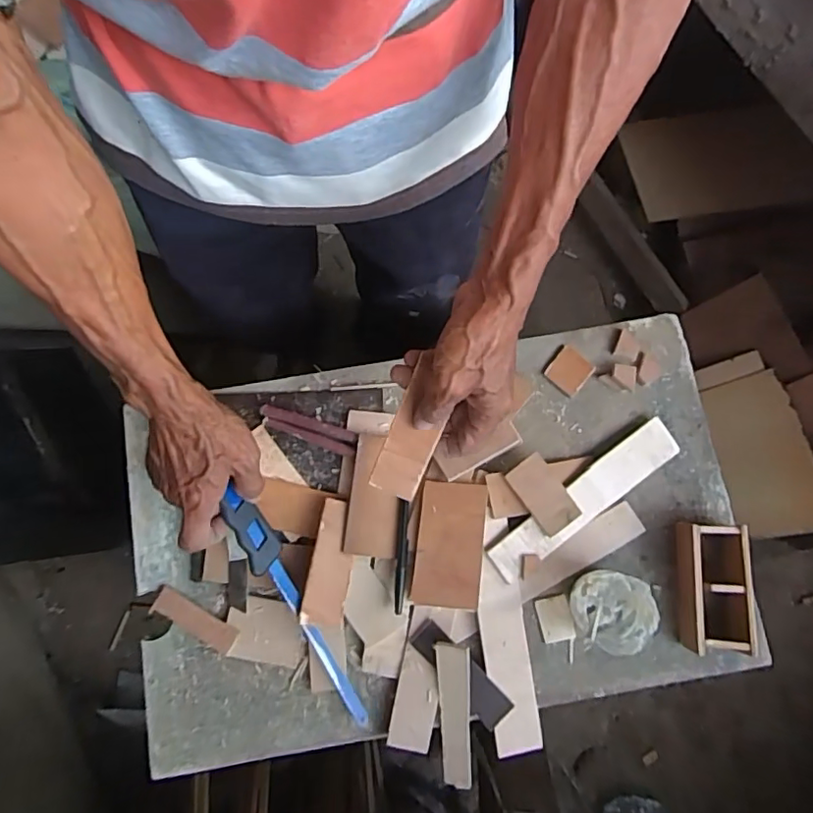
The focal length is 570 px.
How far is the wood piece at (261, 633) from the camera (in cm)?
52.6
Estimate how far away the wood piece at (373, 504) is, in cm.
53.5
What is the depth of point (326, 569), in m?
0.52
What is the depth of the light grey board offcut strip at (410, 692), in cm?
51.0
